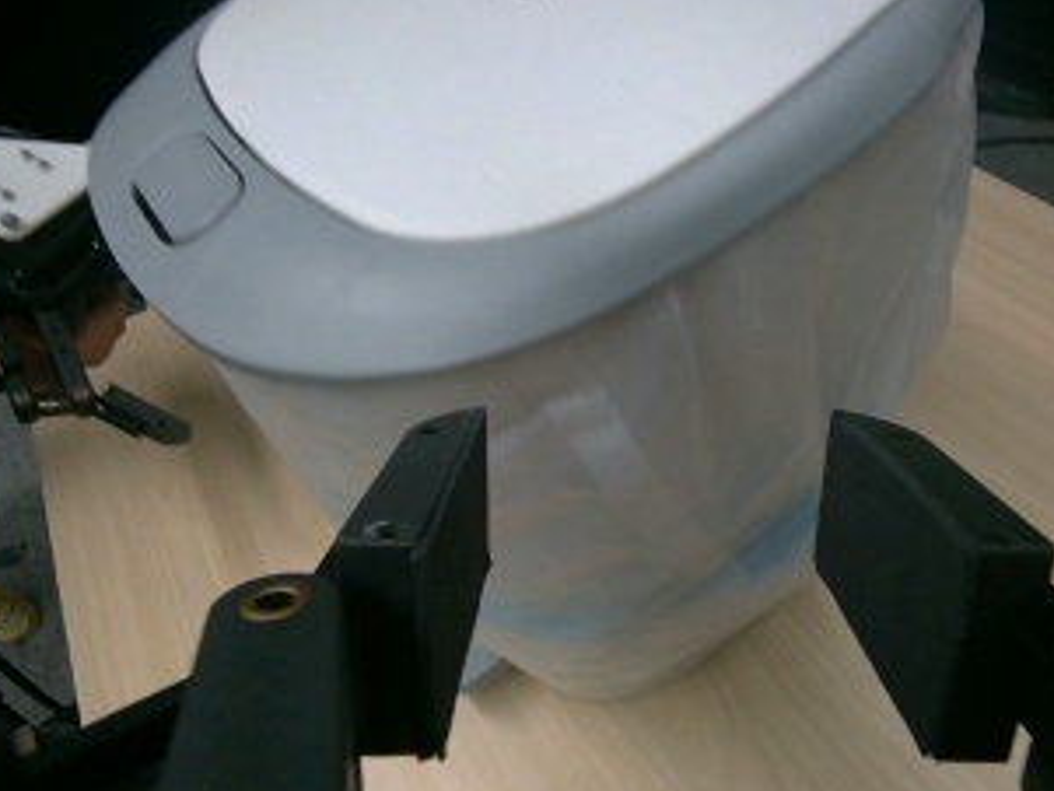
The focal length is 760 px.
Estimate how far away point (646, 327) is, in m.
0.14
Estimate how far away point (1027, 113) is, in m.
1.48
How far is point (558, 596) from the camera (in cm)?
21.0
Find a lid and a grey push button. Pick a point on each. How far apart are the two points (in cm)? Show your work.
Lid: pixel (407, 173), depth: about 14.7 cm
Grey push button: pixel (187, 187), depth: about 16.4 cm
Gap across the image: about 5.2 cm
Depth gap = 16.4 - 14.7 = 1.7 cm
Total distance = sqrt(gap across the image^2 + depth gap^2) = sqrt(5.2^2 + 1.7^2) = 5.5 cm
